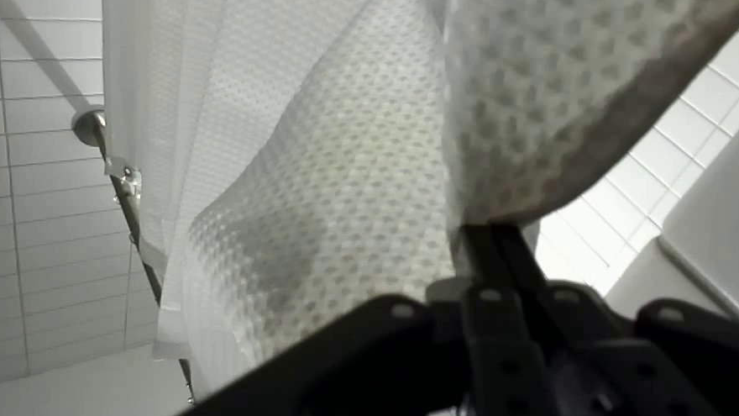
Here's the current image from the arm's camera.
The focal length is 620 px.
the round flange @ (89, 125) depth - 44.1 inches.
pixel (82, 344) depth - 59.1 inches.
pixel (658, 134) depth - 45.1 inches.
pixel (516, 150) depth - 6.2 inches.
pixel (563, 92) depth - 6.0 inches.
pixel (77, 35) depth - 39.9 inches.
